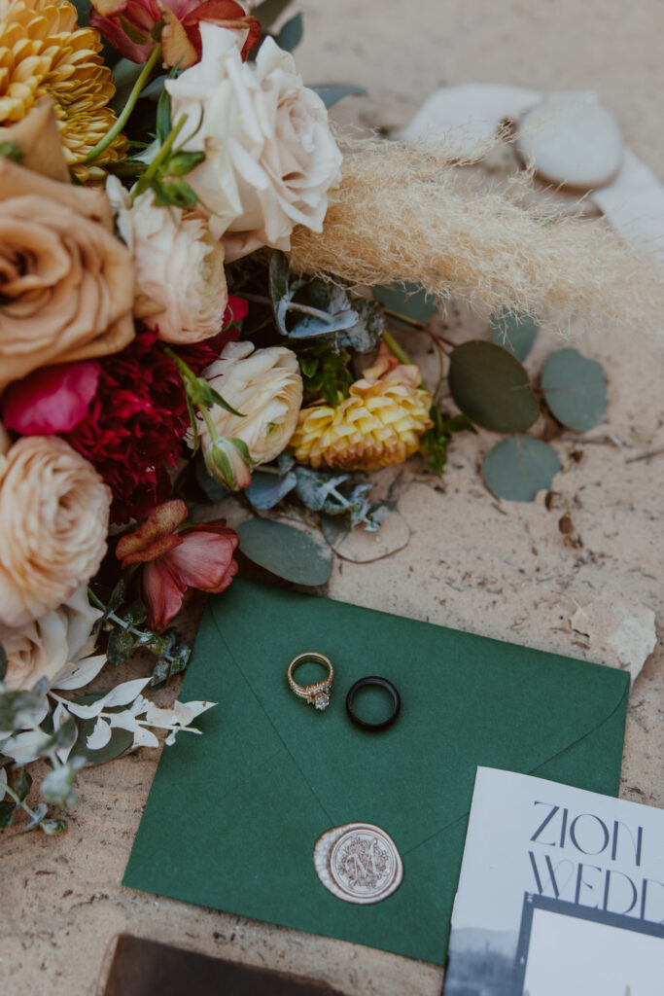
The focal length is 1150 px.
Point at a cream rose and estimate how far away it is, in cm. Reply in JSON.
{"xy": [255, 141], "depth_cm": 37.0}
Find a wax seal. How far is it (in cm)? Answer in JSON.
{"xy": [359, 863], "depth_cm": 41.0}
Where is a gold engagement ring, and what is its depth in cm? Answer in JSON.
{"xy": [317, 689], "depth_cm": 42.6}
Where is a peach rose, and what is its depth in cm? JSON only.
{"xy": [172, 266], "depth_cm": 36.3}
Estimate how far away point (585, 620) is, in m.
0.46
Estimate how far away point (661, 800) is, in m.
0.43
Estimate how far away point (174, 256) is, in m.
0.36
